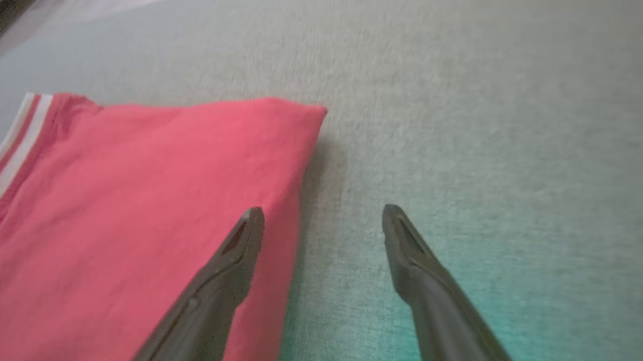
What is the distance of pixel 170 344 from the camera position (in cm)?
5.9

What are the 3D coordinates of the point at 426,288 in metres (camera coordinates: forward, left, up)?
(0.074, -0.027, -0.027)

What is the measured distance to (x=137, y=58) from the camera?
28.3cm

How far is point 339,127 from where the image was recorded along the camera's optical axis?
0.168m

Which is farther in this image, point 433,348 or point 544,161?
point 544,161

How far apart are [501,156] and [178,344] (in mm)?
145

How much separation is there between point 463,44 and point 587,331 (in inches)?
6.31

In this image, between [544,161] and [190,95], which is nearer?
[544,161]

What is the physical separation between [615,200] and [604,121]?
4.2 cm

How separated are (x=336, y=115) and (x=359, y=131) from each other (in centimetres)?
1.9

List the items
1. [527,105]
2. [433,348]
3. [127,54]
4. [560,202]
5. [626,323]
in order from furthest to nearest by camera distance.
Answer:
[127,54], [527,105], [560,202], [626,323], [433,348]

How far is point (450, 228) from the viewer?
12.6cm

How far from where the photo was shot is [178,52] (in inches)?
10.53

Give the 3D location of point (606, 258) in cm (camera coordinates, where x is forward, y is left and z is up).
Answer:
(10.8, -10.9, -3.0)

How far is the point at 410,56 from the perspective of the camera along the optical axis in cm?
18.7

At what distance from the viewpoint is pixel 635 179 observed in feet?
0.391

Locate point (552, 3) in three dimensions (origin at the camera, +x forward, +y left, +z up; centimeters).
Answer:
(18.8, -14.9, 11.4)

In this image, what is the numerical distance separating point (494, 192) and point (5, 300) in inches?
9.17

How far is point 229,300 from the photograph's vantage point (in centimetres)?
7.6

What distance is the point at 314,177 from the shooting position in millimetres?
155

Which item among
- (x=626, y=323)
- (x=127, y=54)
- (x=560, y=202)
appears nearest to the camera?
(x=626, y=323)

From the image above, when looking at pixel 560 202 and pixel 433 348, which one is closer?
pixel 433 348

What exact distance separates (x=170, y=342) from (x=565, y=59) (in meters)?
0.217
